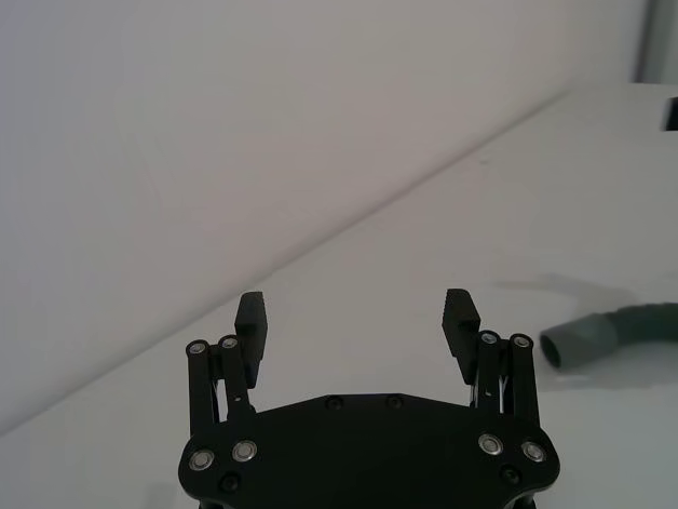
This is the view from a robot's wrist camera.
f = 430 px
which nearer the point at (25, 349) vs the point at (403, 254):
the point at (25, 349)
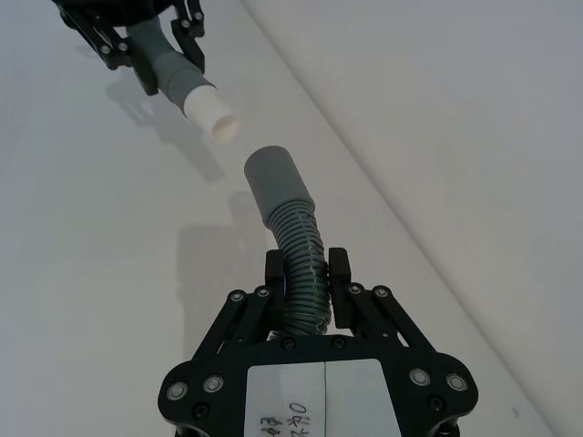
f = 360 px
which nearer the point at (286, 387) vs the point at (455, 105):
the point at (286, 387)
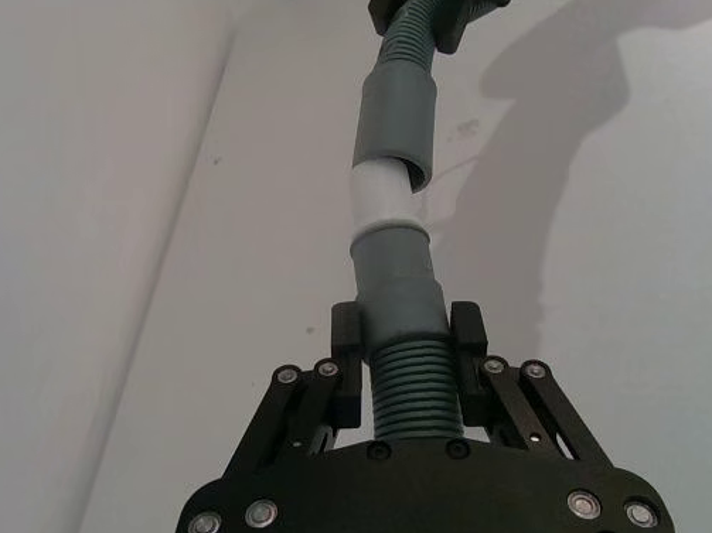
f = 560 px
which nearer the point at (2, 130) vs the point at (711, 154):
the point at (711, 154)
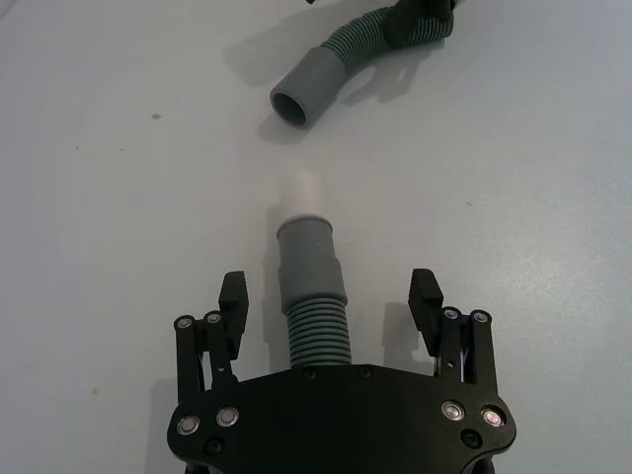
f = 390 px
which nearer the point at (149, 177) vs the point at (327, 98):
the point at (149, 177)
